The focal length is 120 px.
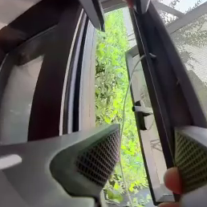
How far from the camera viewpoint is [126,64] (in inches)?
22.80

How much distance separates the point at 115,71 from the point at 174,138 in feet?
2.24

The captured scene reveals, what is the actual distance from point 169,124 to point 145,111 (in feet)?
1.18

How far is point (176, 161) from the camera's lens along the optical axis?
0.310ft

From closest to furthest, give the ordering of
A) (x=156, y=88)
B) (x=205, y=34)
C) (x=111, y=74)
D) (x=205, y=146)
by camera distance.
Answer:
(x=205, y=146) < (x=156, y=88) < (x=205, y=34) < (x=111, y=74)

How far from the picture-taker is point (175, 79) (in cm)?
10.2

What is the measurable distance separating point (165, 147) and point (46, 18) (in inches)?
22.91

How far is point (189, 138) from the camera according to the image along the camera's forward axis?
0.232ft

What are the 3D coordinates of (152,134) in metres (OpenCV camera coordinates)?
(0.177, 0.124, 0.445)

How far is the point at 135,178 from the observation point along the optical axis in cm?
54.8

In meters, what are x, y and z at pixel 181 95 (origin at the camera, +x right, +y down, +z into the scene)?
(0.071, -0.004, 0.099)

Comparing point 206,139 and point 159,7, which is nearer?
point 206,139

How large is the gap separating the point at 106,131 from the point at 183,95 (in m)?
0.08

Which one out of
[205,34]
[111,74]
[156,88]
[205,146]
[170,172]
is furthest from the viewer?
[111,74]

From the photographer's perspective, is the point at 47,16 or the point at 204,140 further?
the point at 47,16

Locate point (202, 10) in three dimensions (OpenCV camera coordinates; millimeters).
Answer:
(392, -375, 285)

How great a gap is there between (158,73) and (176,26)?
18.75 inches

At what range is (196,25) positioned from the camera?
1.064 ft

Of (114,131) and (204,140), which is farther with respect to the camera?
(114,131)

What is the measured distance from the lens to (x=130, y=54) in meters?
0.59

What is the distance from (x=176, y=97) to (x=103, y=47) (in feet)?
2.25

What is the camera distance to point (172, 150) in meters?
0.10

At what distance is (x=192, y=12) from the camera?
31.4cm
